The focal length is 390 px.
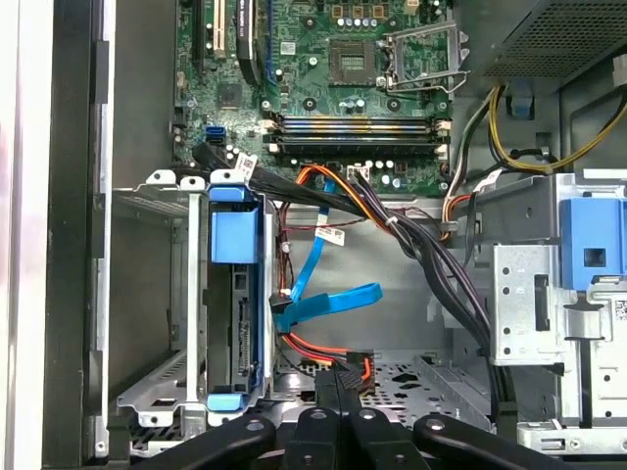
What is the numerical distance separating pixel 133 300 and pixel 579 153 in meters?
0.34

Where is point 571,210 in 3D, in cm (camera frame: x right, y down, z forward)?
(12.8, -1.4, 18.9)

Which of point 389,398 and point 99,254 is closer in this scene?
point 99,254

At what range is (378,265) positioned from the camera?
35.8cm

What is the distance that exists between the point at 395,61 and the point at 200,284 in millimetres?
262

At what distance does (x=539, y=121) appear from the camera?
357 mm

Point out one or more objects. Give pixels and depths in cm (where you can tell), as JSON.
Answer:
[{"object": "black power connector", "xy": [343, 368]}, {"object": "blue data cable", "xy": [328, 305]}, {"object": "disk", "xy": [237, 338], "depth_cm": 20.1}]

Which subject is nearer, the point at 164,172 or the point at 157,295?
the point at 164,172

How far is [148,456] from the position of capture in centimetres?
18.3

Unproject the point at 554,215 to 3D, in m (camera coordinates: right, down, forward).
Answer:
(0.127, -0.012, 0.200)

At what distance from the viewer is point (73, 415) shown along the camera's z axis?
0.18 metres

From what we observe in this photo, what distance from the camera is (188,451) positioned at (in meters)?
0.10

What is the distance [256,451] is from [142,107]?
0.792ft

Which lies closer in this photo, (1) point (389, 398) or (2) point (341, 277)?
(1) point (389, 398)

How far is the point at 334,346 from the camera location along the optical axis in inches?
13.92

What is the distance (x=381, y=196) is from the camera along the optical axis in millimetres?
345

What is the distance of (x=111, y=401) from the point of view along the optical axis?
0.19 m

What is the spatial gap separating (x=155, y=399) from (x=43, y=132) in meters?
0.29
